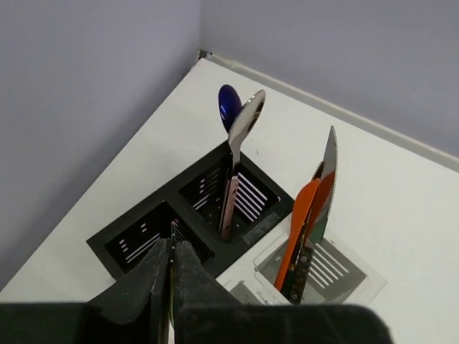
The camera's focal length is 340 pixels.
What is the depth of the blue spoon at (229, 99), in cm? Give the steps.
Physical size ≈ 4.3 cm
Edges: (228, 84), (231, 125)
Size in pixels = √((231 - 228)² + (125 - 84)²) = 41 px
Depth = focal length · physical size / size in pixels = 340 · 4.3 / 41 = 35.7 cm
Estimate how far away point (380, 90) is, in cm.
52.4
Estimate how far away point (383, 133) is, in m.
0.56
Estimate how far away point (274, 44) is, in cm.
56.2
